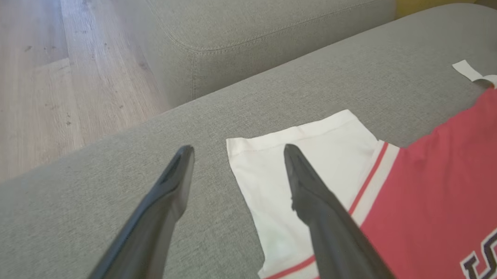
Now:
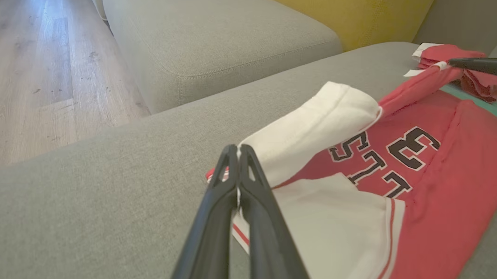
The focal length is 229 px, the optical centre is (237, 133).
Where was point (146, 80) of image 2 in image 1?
[150, 49]
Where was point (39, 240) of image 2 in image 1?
out of view
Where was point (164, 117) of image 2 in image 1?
[179, 128]
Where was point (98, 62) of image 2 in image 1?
[93, 10]
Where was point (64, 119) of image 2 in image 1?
[61, 84]
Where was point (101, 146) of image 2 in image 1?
[99, 177]
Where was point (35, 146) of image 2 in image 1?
[34, 117]
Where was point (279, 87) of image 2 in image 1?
[332, 81]
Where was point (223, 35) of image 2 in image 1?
out of view
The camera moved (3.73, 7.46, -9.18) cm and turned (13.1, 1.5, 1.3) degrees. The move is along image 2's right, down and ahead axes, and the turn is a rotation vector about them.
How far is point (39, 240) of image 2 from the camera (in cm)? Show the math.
In image 1: out of view, so can't triangulate
Depth ~ 19.7 cm
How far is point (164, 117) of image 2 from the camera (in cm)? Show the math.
In image 1: (179, 128)
Lens distortion: small
With the camera's turn undone = (179, 128) rotated by (-13.1, -1.5, -1.3) degrees = (172, 183)
Shift in y = 183 - 117 = 66 px
Pixels from centre = 183 - 133 = 50 px
Depth = (focal length * move down - pixels from centre * move ahead) / shift = (229 * 7.46 - 50 * (-9.18)) / 66 = (1708.34 - (-459)) / 66 = 2167.34 / 66 = 32.8 cm
